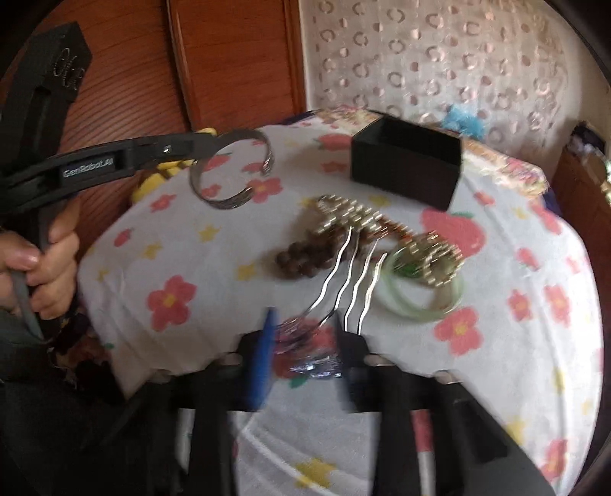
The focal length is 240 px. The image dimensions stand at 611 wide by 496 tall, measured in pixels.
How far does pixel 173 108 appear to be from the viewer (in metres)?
0.659

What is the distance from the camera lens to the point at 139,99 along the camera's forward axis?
51.9 centimetres

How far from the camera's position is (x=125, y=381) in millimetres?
129

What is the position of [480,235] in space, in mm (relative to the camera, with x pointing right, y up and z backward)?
(190, 23, -201)

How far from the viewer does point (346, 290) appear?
176mm

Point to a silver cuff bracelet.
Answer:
[233,170]

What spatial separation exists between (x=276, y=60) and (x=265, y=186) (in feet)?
3.703

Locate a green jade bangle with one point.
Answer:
(424, 290)

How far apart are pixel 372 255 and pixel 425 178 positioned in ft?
0.354

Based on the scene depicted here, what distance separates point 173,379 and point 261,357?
0.115ft

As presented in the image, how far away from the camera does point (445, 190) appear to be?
0.209 meters

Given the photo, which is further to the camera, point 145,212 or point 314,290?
point 145,212

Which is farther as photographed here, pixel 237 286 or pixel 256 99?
pixel 256 99

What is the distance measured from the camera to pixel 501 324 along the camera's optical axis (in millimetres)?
137

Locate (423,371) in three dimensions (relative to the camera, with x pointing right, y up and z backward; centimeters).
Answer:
(7.9, -7.6, -12.8)

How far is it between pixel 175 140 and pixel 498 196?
1.249 ft

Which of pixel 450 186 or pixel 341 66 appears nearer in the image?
pixel 450 186

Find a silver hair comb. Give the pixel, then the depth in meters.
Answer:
(344,275), 0.186 meters

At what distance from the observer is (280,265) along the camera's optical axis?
0.614 feet

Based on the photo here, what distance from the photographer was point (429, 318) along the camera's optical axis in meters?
0.153
